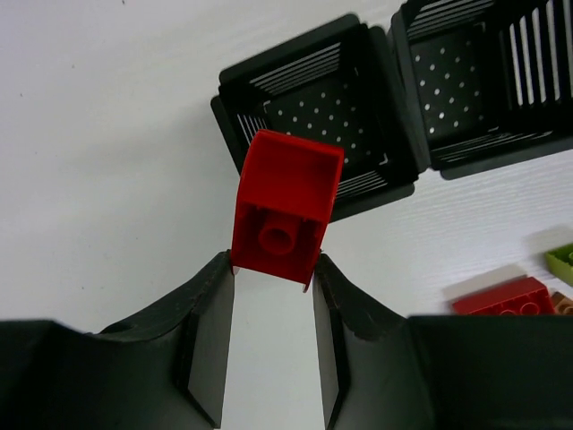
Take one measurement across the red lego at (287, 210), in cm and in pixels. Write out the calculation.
Physical size ~ 3.3 cm
Edges: (237, 198), (328, 220)
Apparent size = sqrt((328 - 237)**2 + (220 - 198)**2) = 94 px
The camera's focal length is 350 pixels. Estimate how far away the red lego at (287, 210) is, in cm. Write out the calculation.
Depth = focal length * physical size / apparent size = 350 * 3.3 / 94 = 12.3 cm
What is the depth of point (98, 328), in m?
0.334
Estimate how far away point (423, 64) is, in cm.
24.6
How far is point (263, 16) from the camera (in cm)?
25.4
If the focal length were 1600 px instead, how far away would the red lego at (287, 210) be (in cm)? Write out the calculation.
Depth = focal length * physical size / apparent size = 1600 * 3.3 / 94 = 56.2 cm
